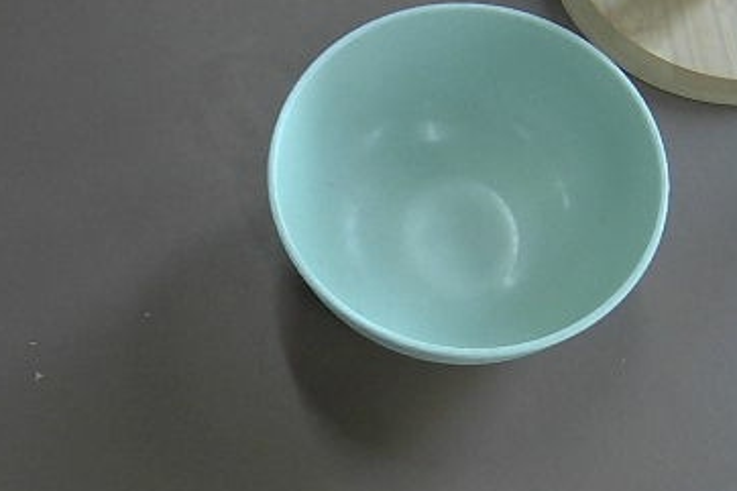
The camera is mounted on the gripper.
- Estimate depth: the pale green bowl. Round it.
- ~36 centimetres
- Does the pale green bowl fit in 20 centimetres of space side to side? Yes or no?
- yes
